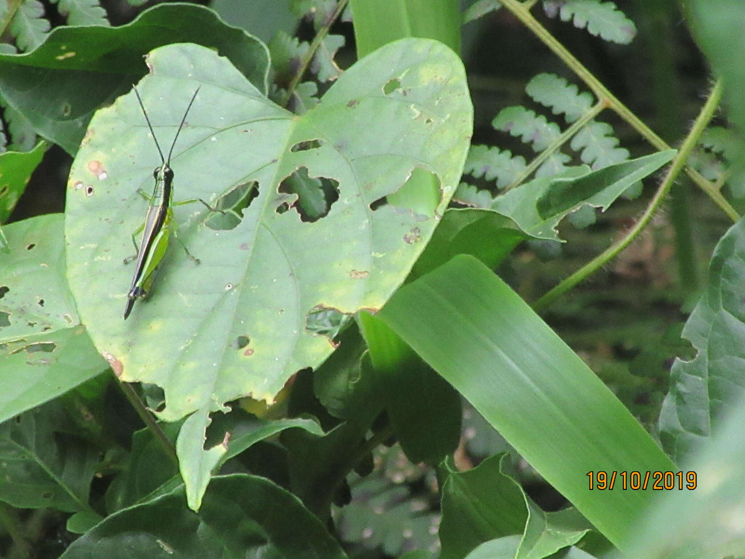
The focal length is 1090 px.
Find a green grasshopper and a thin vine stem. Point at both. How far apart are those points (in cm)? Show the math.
Green grasshopper: pixel (158, 219), depth ≈ 21.3 cm
Thin vine stem: pixel (650, 209), depth ≈ 23.2 cm
Offset across the image ≈ 10.1 cm
Depth offset = 23.2 - 21.3 = 1.9 cm
Straight-line distance = √(offset across the image² + depth offset²) = √(10.1² + 1.9²) = 10.3 cm
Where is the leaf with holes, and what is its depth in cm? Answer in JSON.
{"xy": [274, 221], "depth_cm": 20.9}
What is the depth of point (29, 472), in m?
0.230
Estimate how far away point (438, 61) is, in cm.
21.5
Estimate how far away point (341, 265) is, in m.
0.196
